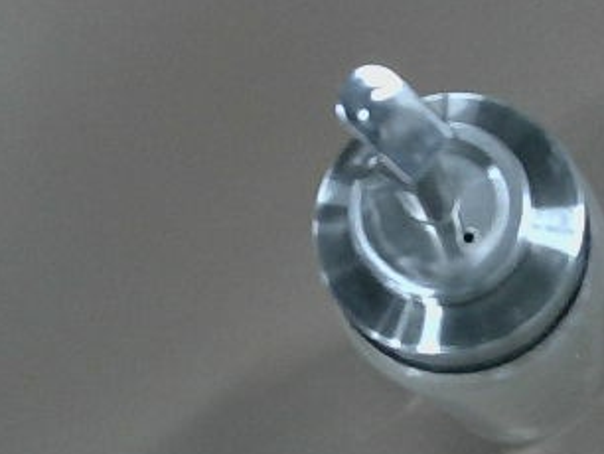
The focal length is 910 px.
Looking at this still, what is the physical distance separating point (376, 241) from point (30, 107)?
0.285m

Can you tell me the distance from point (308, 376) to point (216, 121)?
113mm

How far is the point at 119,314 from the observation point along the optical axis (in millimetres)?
371

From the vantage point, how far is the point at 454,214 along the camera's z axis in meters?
0.159

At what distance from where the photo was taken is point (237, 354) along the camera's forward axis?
0.351m

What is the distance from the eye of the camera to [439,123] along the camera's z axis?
0.429ft

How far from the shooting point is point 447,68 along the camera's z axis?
0.355 meters

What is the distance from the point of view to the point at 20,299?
0.387 metres

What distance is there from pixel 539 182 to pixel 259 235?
209 mm

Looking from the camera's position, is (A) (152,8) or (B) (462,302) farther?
(A) (152,8)

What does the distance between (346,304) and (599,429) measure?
17.2cm

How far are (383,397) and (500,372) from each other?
0.523 ft

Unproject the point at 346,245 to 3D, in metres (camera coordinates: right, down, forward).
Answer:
(0.008, 0.003, 0.168)

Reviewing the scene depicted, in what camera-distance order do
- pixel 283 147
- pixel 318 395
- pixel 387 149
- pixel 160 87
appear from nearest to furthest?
pixel 387 149
pixel 318 395
pixel 283 147
pixel 160 87

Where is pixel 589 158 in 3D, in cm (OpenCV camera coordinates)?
(10.5, -2.5, 32.8)

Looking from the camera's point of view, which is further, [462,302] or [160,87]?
[160,87]

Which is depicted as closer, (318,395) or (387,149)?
(387,149)

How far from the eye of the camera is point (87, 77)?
1.329 ft

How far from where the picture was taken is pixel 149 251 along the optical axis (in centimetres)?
37.4

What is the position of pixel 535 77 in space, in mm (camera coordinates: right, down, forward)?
(88, -56, 343)

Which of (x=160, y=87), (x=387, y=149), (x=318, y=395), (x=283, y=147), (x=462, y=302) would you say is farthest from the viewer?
(x=160, y=87)

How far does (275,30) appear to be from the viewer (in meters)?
0.383

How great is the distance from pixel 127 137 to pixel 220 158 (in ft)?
0.144
